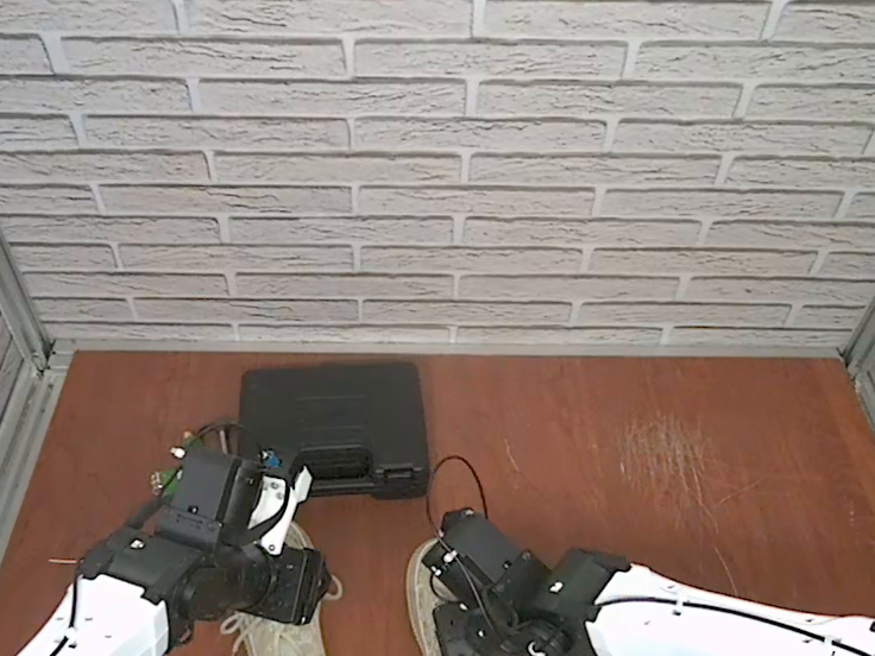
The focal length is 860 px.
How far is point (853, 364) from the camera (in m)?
1.256
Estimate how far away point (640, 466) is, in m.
1.111
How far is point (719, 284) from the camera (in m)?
1.186
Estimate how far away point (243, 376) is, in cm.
113.3
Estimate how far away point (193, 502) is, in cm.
64.5
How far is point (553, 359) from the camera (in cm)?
123.0
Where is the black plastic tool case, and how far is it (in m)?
(348, 422), 1.101 m
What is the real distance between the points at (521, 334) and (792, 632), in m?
0.790
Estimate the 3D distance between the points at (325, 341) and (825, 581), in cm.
73.0
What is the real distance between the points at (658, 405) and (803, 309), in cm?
26.2
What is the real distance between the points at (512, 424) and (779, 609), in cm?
63.6
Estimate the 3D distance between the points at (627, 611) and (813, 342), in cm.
85.3
